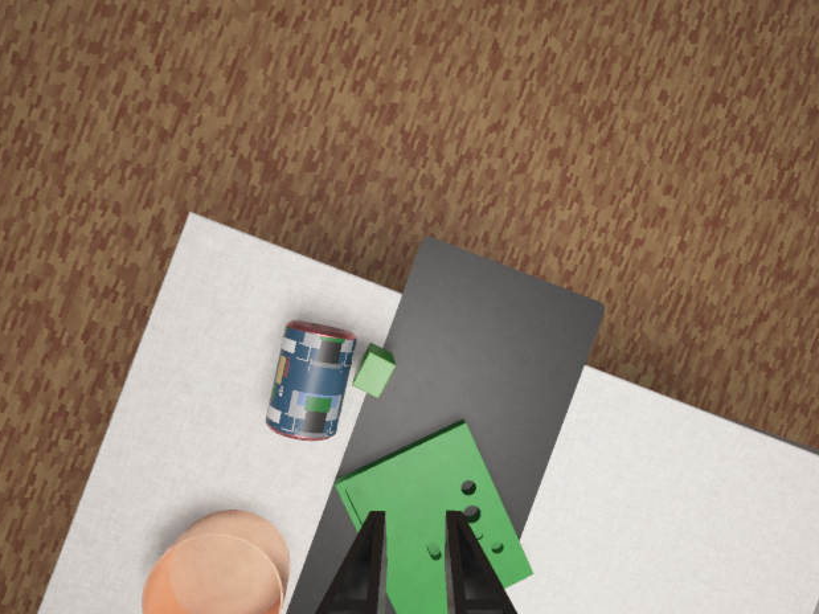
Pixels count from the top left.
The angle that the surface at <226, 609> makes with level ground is 0 deg.
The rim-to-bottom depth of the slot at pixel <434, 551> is 1 centimeter.
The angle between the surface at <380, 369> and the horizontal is 0 deg.
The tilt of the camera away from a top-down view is 5 deg.
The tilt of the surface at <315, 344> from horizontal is 0 deg.
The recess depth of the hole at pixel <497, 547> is 1 centimeter.
